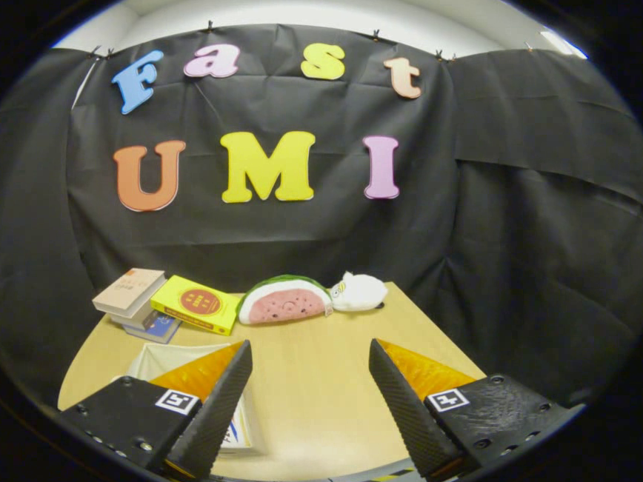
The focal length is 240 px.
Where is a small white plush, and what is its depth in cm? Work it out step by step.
Position in the image: (358, 292)
Endpoints: (330, 292), (387, 292)
Span in the image = 387 - 330 = 57 px
Physical span ~ 19.2 cm
Distance = focal length * physical span / span in the image = 240 * 19.2 / 57 = 80.8 cm
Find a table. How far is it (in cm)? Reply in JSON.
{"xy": [310, 413], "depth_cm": 36.5}
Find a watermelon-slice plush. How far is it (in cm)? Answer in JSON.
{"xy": [285, 300], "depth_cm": 68.3}
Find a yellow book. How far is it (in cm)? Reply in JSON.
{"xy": [195, 305], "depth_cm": 62.6}
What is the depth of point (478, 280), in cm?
89.2
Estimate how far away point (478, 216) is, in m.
0.896
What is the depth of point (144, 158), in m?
0.732
